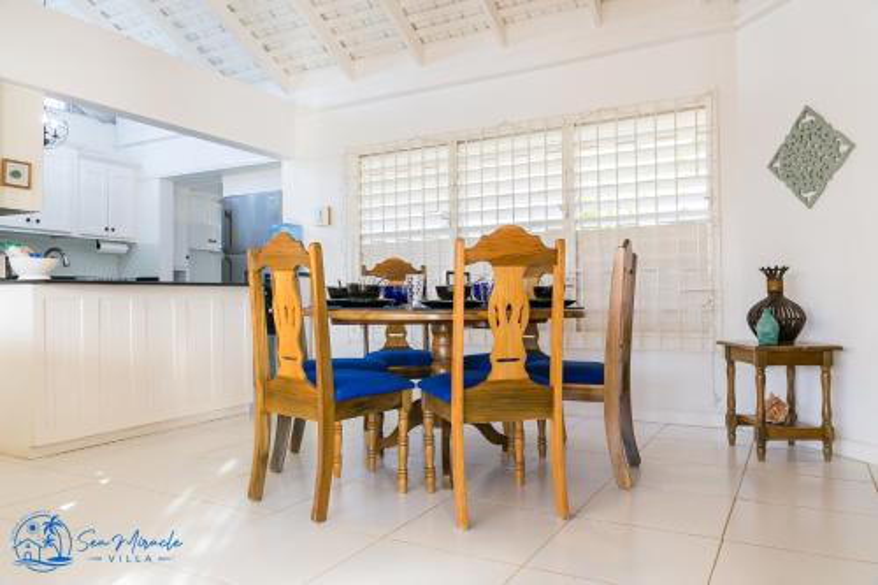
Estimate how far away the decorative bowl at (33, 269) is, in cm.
336.7
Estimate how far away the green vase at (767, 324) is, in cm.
315.6
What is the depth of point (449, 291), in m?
2.771
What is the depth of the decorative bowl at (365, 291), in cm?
293.6
